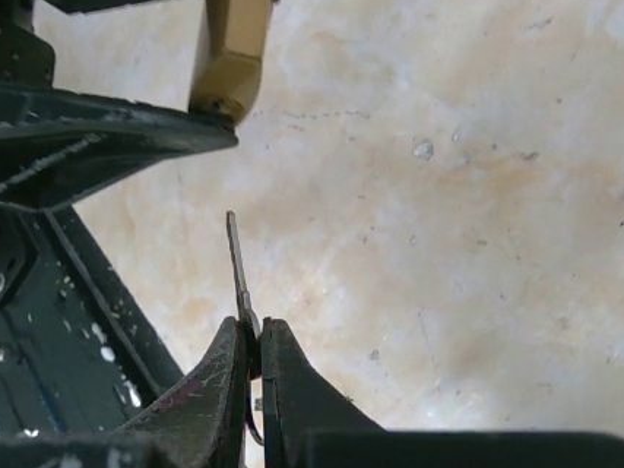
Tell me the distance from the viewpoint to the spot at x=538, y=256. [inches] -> 8.6
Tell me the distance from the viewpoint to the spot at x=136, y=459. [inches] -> 1.3
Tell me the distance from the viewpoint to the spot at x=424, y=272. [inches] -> 9.5
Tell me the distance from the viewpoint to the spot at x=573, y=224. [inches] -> 8.4
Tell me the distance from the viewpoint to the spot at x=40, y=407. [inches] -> 13.6
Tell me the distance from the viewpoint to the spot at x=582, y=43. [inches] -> 8.8
